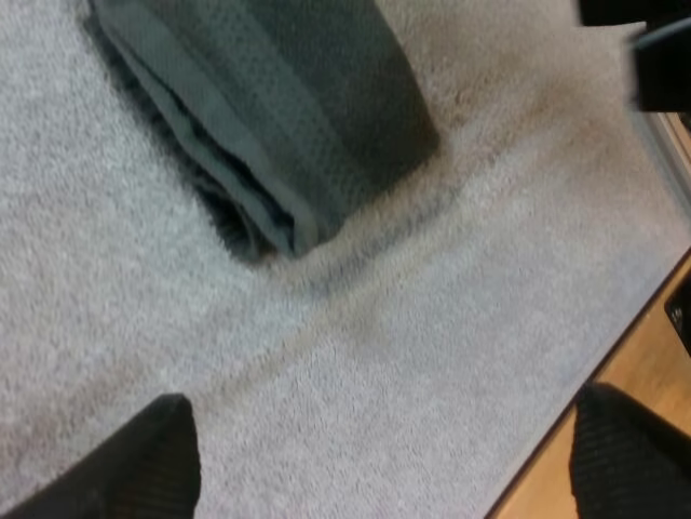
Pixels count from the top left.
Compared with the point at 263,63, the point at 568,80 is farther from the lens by 183 mm.
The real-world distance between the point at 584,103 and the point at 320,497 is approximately 351 mm.
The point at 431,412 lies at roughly 353 mm from the camera.
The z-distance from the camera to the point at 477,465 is 362 mm.
